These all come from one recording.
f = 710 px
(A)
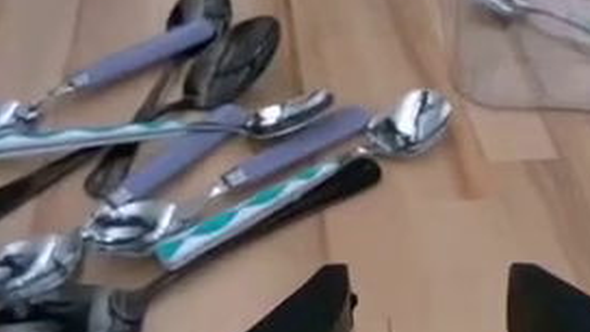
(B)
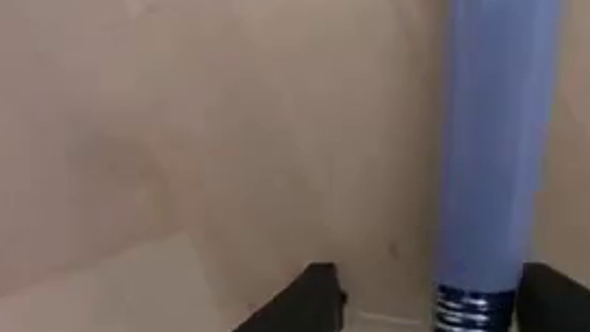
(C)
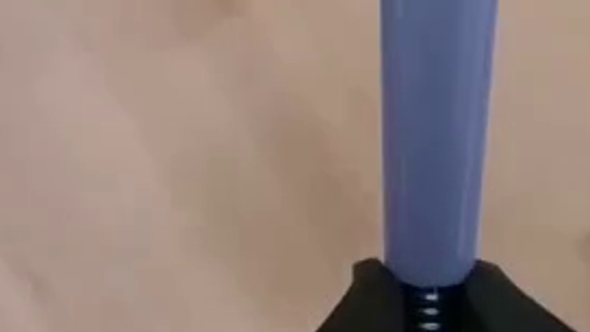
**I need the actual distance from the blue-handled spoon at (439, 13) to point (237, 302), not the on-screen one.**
The real-world distance between the blue-handled spoon at (439, 13) and point (237, 302) is approximately 13.8 centimetres.

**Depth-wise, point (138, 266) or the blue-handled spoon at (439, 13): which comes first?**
Comparing how far point (138, 266) and the blue-handled spoon at (439, 13) are from the camera, the nearer is the blue-handled spoon at (439, 13).

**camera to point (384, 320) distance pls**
Relative to the camera, point (384, 320) sits at a depth of 8.2 centimetres.

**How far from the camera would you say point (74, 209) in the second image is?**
The range from the camera to point (74, 209) in the second image is 11.0 centimetres.

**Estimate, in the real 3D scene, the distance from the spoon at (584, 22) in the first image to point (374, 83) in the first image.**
A straight line from the spoon at (584, 22) in the first image to point (374, 83) in the first image would be 12.7 centimetres long.

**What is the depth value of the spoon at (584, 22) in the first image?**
The spoon at (584, 22) in the first image sits 36.6 centimetres from the camera.

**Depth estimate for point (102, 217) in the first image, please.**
Measured from the camera, point (102, 217) in the first image is 33.6 centimetres away.

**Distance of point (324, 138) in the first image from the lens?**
The distance from the camera to point (324, 138) in the first image is 38.3 centimetres.

